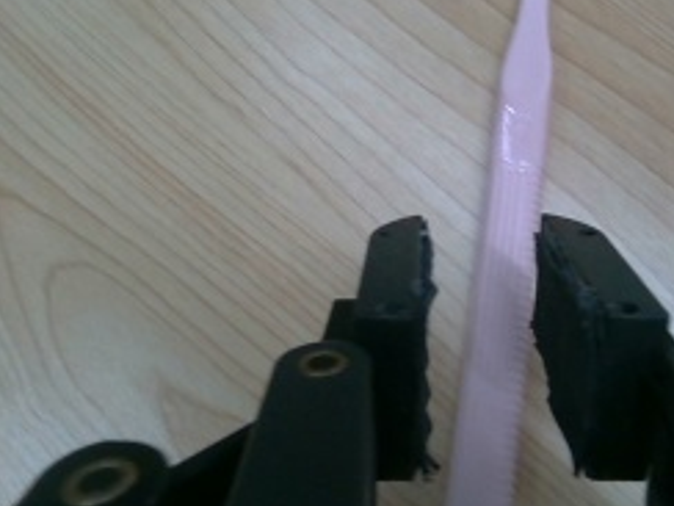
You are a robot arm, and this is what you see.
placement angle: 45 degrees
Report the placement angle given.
45 degrees

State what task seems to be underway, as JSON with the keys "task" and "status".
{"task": "grasp the slender plastic item", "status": "jaws open on either side of it"}

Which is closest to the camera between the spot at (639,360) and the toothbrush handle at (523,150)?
spot at (639,360)

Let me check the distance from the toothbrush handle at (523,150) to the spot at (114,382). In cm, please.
10.7

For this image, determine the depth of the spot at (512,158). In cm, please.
13.6

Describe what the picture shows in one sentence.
Black gripper jaws are open around a slender pink plastic item lying on a light wood-grain surface.

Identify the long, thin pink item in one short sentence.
It is a pink plastic handle with ridged edges, possibly from a toothbrush.

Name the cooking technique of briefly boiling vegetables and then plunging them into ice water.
Blanching

